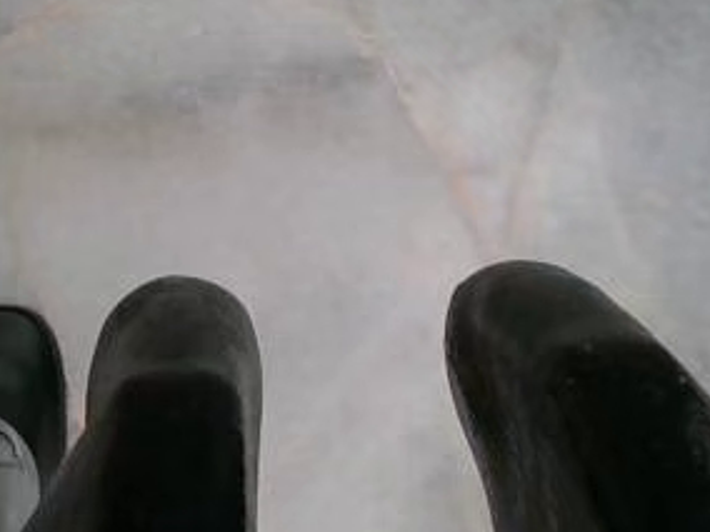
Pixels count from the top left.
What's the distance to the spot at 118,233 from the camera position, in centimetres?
Approximately 62.3 centimetres.
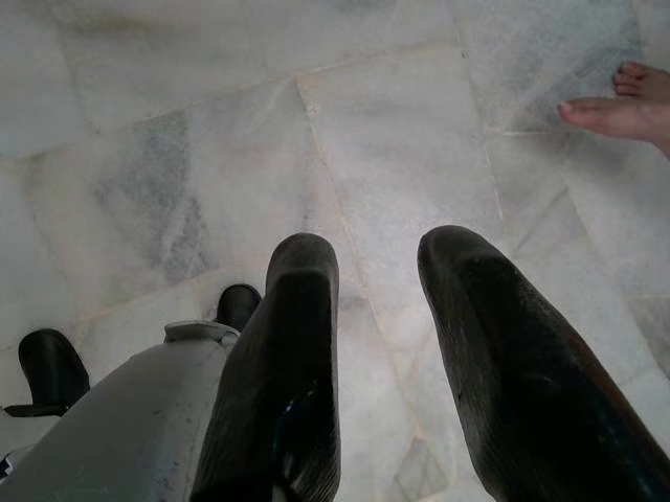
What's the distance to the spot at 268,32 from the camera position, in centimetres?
Approximately 63.7 centimetres.
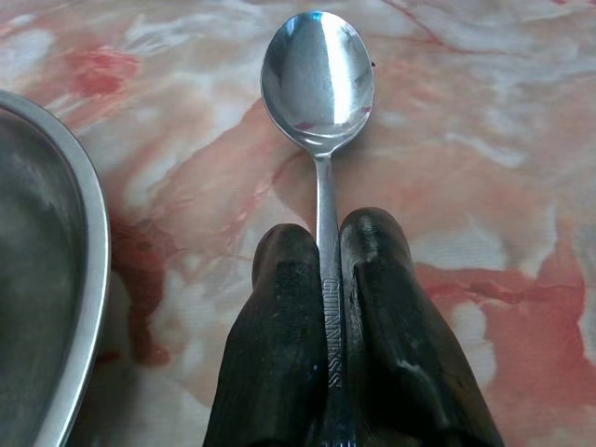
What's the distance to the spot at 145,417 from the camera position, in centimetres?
Approximately 9.4 centimetres.
